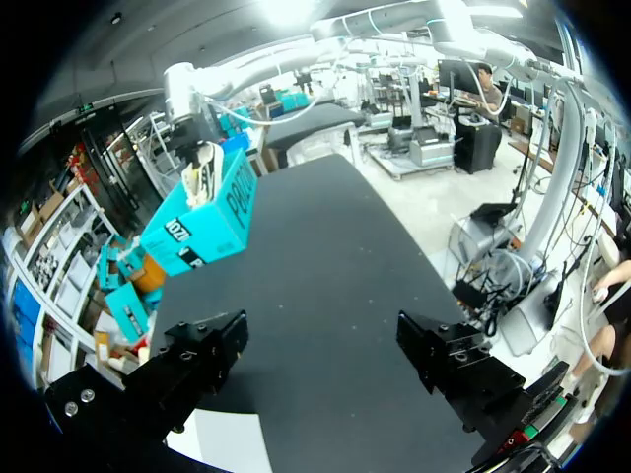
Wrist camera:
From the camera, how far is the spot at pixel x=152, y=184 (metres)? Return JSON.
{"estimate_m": 2.685}
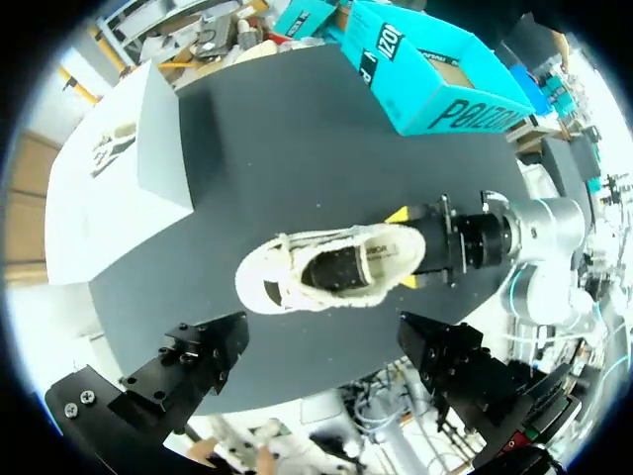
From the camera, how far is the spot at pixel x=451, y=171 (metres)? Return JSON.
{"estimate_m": 0.341}
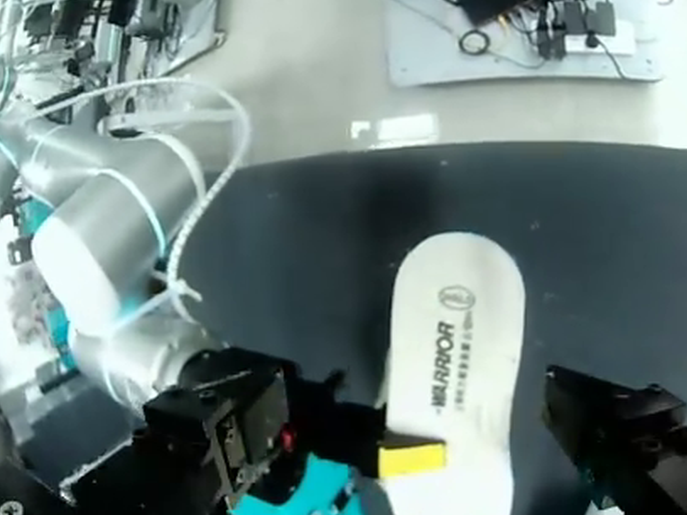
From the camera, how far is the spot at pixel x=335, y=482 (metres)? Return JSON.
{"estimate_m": 0.497}
